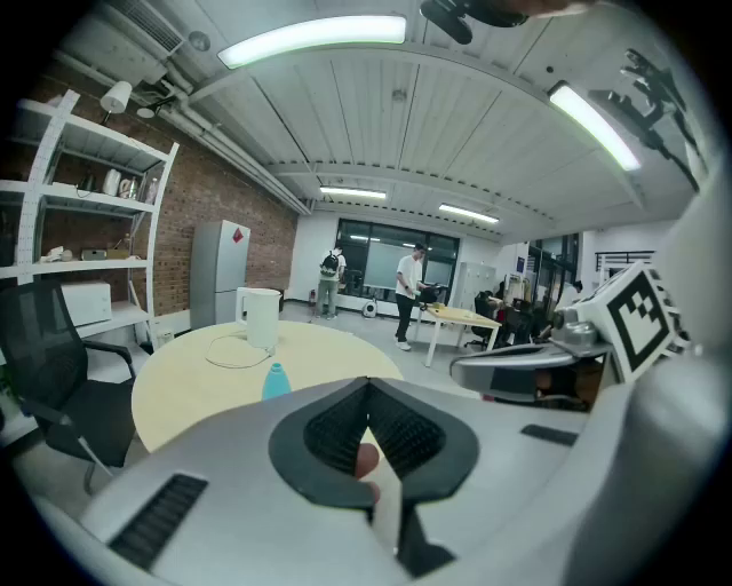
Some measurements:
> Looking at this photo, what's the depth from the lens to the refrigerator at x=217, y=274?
171 cm
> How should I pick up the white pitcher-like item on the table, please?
Grip it by its side handle and keep it upright, taking care with the cord beside it.
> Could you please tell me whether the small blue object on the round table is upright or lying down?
It is upright.
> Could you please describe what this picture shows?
A wide-angle view from a gripper shows a brick-walled room with a round table, shelves, a black chair, and a few people in the background.
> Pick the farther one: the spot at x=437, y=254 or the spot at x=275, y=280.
the spot at x=437, y=254
